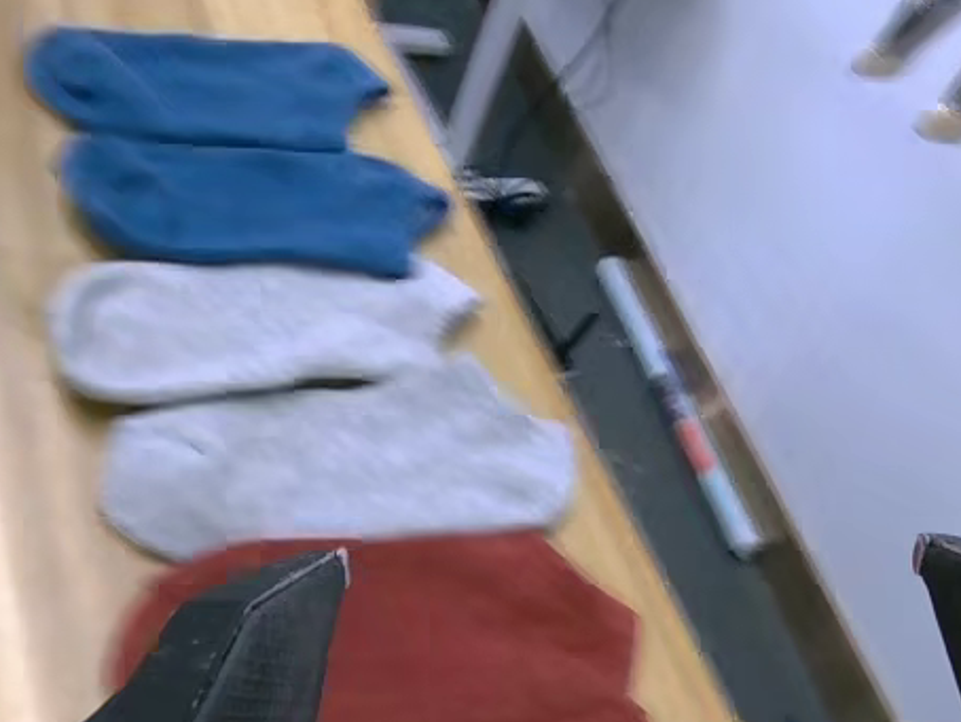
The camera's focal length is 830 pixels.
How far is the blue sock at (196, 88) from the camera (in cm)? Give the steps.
True span ≈ 17.6 cm
Opposite edges: (29, 78), (373, 100)
Span in the image = √((373 - 29)² + (100 - 78)²) = 345 px
Depth = focal length · true span / span in the image = 830 · 17.6 / 345 = 42.3 cm
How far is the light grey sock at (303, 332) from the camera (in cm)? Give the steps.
True span ≈ 17.4 cm
Opposite edges: (51, 334), (449, 331)
Span in the image = √((449 - 51)² + (334 - 331)²) = 398 px
Depth = focal length · true span / span in the image = 830 · 17.4 / 398 = 36.3 cm
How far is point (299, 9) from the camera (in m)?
0.541
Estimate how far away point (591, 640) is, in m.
0.350
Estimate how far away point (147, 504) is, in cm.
31.1
